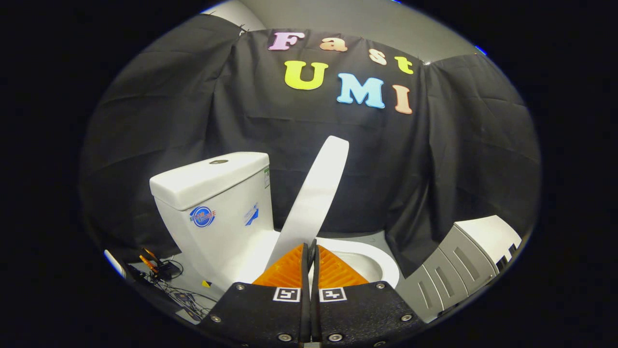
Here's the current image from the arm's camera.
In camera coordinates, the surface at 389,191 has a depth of 1295 mm.
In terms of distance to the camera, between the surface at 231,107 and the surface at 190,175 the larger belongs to the surface at 231,107.
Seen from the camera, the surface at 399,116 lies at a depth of 1104 mm.
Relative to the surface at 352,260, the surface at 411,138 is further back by 652 mm.
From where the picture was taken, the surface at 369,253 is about 476 mm away.
